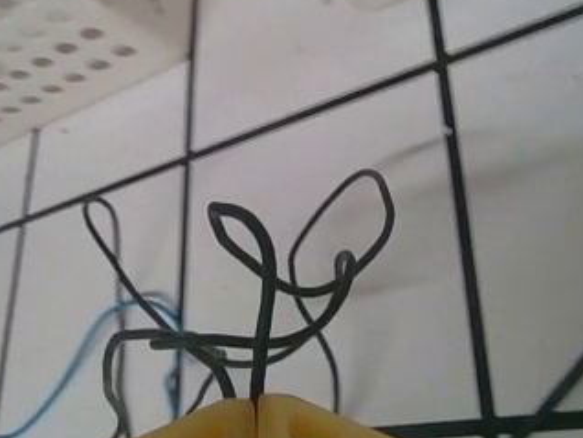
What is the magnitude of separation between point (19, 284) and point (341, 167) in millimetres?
160

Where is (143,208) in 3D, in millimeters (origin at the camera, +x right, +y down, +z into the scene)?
(-55, -4, 269)

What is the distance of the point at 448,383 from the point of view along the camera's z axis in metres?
0.181

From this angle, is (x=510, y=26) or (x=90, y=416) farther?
(x=90, y=416)

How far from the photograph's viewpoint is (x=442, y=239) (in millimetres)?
193

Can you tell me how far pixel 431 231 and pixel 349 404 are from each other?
0.050 meters

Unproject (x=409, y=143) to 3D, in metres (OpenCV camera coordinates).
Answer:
(0.033, -0.022, 0.208)

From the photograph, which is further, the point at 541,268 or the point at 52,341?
the point at 52,341

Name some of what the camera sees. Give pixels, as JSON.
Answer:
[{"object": "dark cable", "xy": [266, 292]}, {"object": "blue-teal cable", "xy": [32, 426]}]

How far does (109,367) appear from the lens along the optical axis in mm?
254

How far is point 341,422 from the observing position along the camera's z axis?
8.4 centimetres

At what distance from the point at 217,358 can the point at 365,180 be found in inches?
2.76

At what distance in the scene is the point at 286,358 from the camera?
0.692ft

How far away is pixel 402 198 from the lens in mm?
205

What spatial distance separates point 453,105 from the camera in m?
0.203

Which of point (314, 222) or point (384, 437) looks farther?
point (314, 222)

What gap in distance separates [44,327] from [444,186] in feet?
0.561

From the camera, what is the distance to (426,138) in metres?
0.206
